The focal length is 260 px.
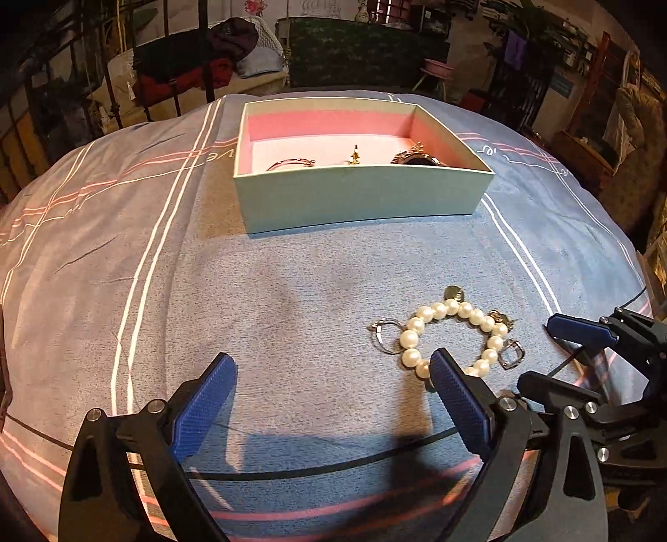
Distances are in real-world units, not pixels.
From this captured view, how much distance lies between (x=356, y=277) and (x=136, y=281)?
162mm

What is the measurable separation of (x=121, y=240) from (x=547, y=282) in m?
0.388

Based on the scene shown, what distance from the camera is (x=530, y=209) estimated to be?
231 millimetres

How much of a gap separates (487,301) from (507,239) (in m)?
0.084

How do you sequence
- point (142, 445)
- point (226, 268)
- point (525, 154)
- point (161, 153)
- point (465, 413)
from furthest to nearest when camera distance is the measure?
point (525, 154) → point (161, 153) → point (226, 268) → point (465, 413) → point (142, 445)

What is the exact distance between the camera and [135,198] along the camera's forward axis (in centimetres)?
20.9

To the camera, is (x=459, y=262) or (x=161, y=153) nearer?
(x=459, y=262)

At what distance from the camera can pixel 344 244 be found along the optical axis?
0.172 metres

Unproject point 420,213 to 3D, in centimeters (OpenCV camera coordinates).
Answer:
(7.1, -5.6, 19.6)

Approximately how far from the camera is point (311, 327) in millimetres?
136

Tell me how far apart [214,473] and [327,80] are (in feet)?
8.877

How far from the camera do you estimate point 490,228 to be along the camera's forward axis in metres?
0.201

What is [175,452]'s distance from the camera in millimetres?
52

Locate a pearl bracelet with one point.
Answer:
(454,329)

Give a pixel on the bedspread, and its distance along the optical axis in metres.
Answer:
(292, 300), 0.145 metres

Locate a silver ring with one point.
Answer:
[385, 334]

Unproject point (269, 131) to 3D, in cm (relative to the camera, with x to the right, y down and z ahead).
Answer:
(-7.1, -16.7, 24.4)

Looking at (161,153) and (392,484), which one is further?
(161,153)

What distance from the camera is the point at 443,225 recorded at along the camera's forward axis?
0.640 ft

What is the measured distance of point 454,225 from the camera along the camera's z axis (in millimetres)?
197

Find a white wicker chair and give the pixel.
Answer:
(271, 39)
